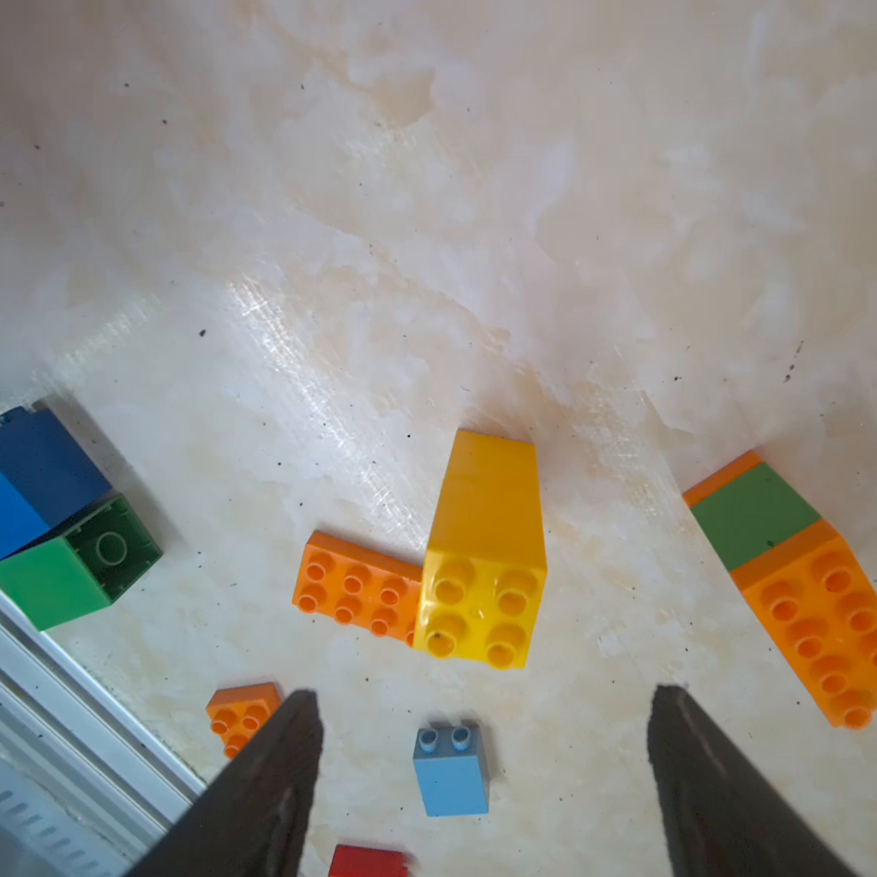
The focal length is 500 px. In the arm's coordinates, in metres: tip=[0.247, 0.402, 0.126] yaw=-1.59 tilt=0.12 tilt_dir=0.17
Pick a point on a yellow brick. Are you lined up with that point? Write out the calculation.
Yellow brick: pixel (484, 573)
Going straight down, the gripper lands at: (486, 590)
Error right in the image ≈ 0.000 m
Error up in the image ≈ 0.004 m
Image right, in the arm's axes = (cos(yaw), sin(yaw)) = (cos(-1.59), sin(-1.59)) = (-0.019, -1.000)
Image up, in the arm's axes = (-sin(yaw), cos(yaw)) = (1.000, -0.019)
Move = error right × image right + error up × image up = 0.000 × (-0.019, -1.000) + 0.004 × (1.000, -0.019) = (0.004, 0.000) m
Target = tip + move = (0.247, 0.402) + (0.004, 0.000) = (0.251, 0.402) m
Length of the move = √(0.004² + 0.000²) = 0.004 m
Lined up (within 0.02 m)? 0.004 < 0.02, so yes
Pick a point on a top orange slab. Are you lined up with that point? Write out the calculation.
Top orange slab: pixel (749, 460)
Going straight down, the gripper lands at: (486, 590)
Error right in the image ≈ 0.100 m
Error up in the image ≈ 0.006 m
Image right, in the arm's axes = (cos(yaw), sin(yaw)) = (cos(-1.59), sin(-1.59)) = (-0.019, -1.000)
Image up, in the arm's axes = (-sin(yaw), cos(yaw)) = (1.000, -0.019)
Move = error right × image right + error up × image up = 0.100 × (-0.019, -1.000) + 0.006 × (1.000, -0.019) = (0.004, -0.100) m
Target = tip + move = (0.247, 0.402) + (0.004, -0.100) = (0.251, 0.302) m
Length of the move = √(0.004² + (-0.100)²) = 0.100 m
Lined up (within 0.02 m)? 0.100 ≥ 0.02, so no
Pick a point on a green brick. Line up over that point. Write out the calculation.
Green brick: pixel (69, 576)
Going straight down, the gripper lands at: (486, 590)
Error right in the image ≈ -0.161 m
Error up in the image ≈ -0.034 m (measured in the arm's xy plane; from this camera angle, the point appears above the landing spot)
Image right, in the arm's axes = (cos(yaw), sin(yaw)) = (cos(-1.59), sin(-1.59)) = (-0.019, -1.000)
Image up, in the arm's axes = (-sin(yaw), cos(yaw)) = (1.000, -0.019)
Move = error right × image right + error up × image up = -0.161 × (-0.019, -1.000) + (-0.034) × (1.000, -0.019) = (-0.031, 0.162) m
Target = tip + move = (0.247, 0.402) + (-0.031, 0.162) = (0.216, 0.564) m
Length of the move = √((-0.031)² + 0.162²) = 0.165 m
Already lined up (within 0.02 m)? 0.165 ≥ 0.02, so no
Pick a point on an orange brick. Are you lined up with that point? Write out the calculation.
Orange brick: pixel (803, 585)
Going straight down, the gripper lands at: (486, 590)
Error right in the image ≈ 0.094 m
Error up in the image ≈ -0.010 m
Image right, in the arm's axes = (cos(yaw), sin(yaw)) = (cos(-1.59), sin(-1.59)) = (-0.019, -1.000)
Image up, in the arm's axes = (-sin(yaw), cos(yaw)) = (1.000, -0.019)
Move = error right × image right + error up × image up = 0.094 × (-0.019, -1.000) + (-0.010) × (1.000, -0.019) = (-0.012, -0.094) m
Target = tip + move = (0.247, 0.402) + (-0.012, -0.094) = (0.235, 0.308) m
Length of the move = √((-0.012)² + (-0.094)²) = 0.095 m
Lined up (within 0.02 m)? 0.095 ≥ 0.02, so no
